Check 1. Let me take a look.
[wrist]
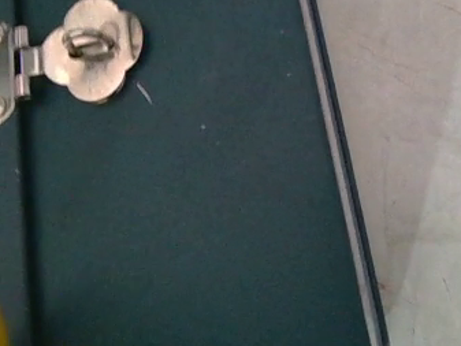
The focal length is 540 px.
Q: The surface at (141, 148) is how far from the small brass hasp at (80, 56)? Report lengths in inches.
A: 0.9
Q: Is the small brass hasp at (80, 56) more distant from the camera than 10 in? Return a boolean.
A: False
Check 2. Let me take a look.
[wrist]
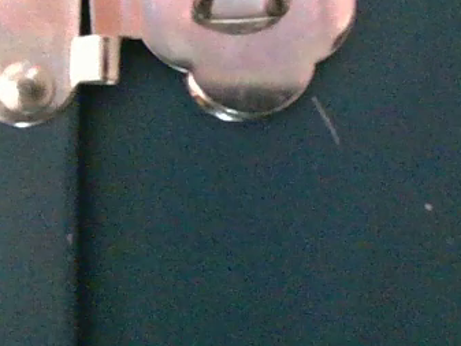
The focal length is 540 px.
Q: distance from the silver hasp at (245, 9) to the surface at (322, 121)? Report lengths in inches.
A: 0.6
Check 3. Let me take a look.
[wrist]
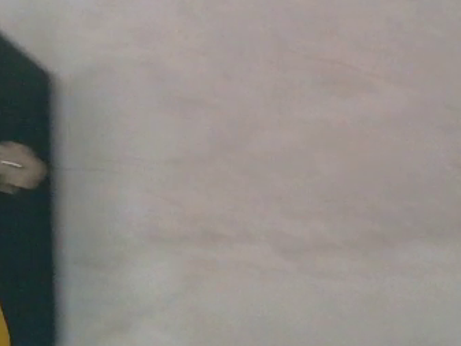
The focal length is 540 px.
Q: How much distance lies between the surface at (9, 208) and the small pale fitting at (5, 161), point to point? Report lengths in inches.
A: 0.9
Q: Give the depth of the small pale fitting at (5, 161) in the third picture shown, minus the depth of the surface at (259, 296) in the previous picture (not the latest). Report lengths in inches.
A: 7.6
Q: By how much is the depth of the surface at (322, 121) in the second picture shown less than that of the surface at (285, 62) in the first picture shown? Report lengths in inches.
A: 1.6
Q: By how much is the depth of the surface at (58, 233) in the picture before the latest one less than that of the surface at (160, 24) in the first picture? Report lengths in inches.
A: 1.9
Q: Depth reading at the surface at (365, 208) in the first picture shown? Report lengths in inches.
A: 8.4
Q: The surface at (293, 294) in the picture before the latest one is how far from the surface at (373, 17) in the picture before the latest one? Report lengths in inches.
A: 1.3
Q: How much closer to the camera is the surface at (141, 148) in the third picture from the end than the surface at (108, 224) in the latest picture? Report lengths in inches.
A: 6.8
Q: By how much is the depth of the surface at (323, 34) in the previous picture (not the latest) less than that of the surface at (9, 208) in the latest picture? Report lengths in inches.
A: 7.5
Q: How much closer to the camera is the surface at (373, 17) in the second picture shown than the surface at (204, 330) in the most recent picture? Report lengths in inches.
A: 7.4
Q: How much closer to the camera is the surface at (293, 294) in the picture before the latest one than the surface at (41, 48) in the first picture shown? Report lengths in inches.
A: 2.0
